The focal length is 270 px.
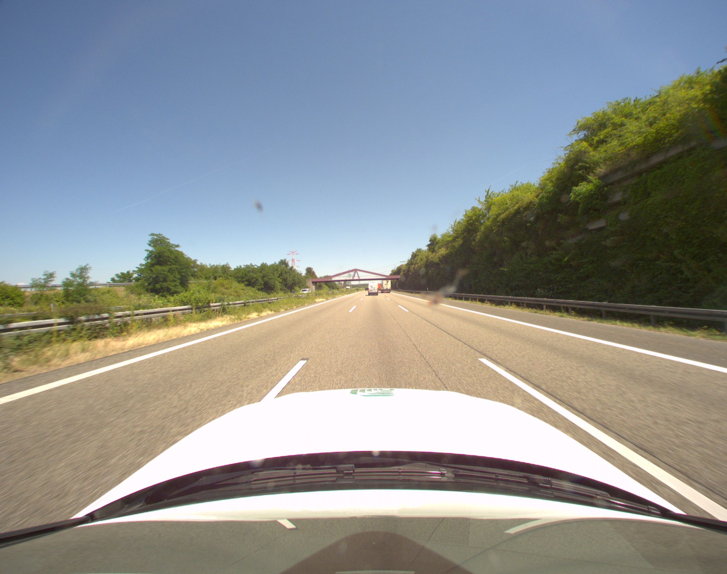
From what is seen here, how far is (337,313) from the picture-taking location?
16.2 m

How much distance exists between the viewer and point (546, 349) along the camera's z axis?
6476mm

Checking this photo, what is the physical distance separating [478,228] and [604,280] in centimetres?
2360

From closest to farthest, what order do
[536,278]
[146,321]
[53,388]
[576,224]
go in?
[53,388], [146,321], [576,224], [536,278]

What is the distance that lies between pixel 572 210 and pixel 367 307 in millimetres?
15280

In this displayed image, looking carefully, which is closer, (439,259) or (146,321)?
(146,321)

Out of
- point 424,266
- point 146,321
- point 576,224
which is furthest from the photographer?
point 424,266

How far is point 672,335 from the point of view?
7.83m

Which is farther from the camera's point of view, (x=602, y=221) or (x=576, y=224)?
(x=576, y=224)

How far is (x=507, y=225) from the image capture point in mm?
26083

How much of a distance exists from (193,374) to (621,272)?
18280 millimetres

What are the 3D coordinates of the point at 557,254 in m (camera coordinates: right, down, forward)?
(12.64, -2.04, 18.17)

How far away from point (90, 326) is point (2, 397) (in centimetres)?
473

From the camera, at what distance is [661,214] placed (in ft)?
39.5

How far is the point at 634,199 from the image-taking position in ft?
45.3

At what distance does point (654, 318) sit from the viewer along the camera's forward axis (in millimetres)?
9549

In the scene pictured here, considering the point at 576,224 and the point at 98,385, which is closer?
the point at 98,385

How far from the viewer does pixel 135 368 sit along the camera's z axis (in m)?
5.28

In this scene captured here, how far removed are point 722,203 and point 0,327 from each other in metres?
21.9

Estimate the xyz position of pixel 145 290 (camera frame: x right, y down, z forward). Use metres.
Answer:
(-37.19, 0.89, 45.26)

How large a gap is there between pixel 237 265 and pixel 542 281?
7305cm

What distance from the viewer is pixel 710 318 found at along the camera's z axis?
25.3ft

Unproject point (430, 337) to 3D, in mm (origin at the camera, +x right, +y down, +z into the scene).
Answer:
(1890, 1543, 8249)
